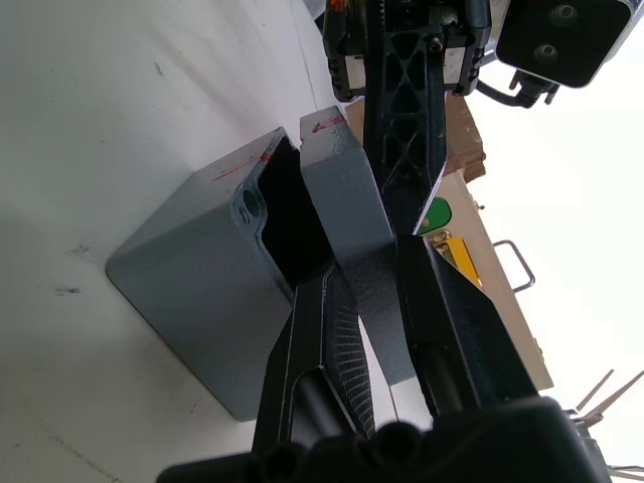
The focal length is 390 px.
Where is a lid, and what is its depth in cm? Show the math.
Position in the image: (347, 196)
Endpoints: (335, 256), (393, 233)
Size in the image = √((393 - 335)² + (256 - 233)²) = 62 px
Real size ≈ 1.5 cm
Depth = focal length × real size / size in the image = 390 × 1.5 / 62 = 9.4 cm
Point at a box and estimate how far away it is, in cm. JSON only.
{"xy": [201, 292], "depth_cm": 10.7}
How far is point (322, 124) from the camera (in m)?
0.11
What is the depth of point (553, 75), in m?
0.15
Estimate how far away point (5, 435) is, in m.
0.07
